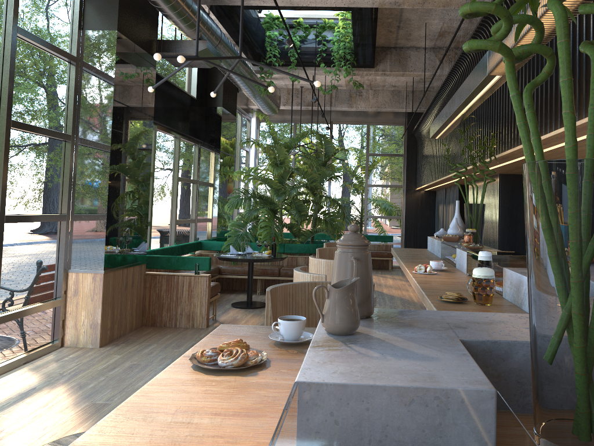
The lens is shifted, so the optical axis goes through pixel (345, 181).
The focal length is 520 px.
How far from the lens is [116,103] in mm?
5439

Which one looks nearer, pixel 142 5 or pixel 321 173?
pixel 142 5

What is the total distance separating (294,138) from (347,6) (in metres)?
4.50

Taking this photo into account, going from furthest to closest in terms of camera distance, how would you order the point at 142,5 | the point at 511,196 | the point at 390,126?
the point at 390,126, the point at 511,196, the point at 142,5

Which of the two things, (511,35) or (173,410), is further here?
(511,35)

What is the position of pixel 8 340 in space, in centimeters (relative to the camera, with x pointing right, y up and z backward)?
(-296, -139, -451)

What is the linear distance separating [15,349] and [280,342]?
13.7ft

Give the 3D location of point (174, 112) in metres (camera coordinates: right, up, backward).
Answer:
(-2.62, 1.05, -7.84)

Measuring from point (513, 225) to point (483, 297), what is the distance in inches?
194

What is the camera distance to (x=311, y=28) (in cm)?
958

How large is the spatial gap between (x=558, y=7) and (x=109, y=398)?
13.7ft

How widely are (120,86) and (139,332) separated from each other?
109 inches

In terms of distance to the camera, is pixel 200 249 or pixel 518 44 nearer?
pixel 518 44

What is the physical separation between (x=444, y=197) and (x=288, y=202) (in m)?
3.73

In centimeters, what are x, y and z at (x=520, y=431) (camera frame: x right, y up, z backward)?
(22, -31, -64)

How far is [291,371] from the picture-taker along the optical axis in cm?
133

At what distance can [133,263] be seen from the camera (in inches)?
233

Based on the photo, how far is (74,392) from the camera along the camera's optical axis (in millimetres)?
3988

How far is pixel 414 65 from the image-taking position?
30.5ft

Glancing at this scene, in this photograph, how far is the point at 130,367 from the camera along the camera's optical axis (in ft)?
15.2

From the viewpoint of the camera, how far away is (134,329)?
6023 mm

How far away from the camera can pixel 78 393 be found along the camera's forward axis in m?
3.97

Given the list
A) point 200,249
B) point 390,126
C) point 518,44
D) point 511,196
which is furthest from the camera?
point 390,126
